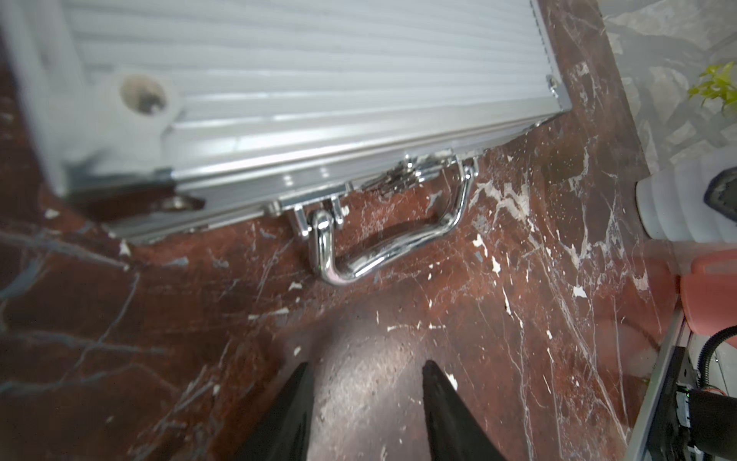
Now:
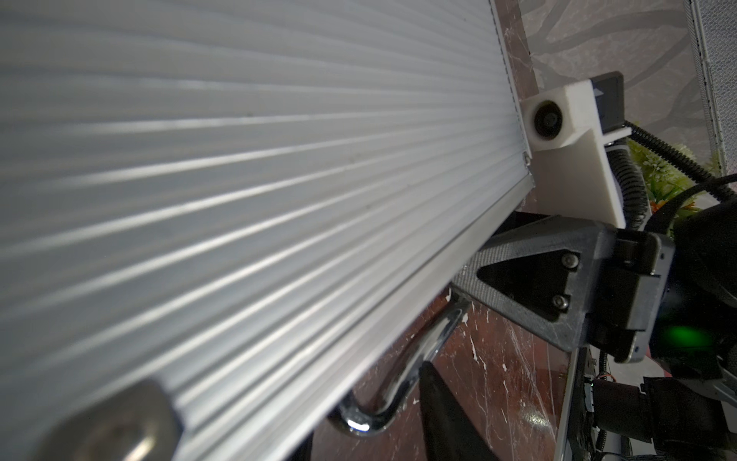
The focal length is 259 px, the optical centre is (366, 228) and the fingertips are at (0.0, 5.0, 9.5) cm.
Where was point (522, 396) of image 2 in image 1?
[575, 374]
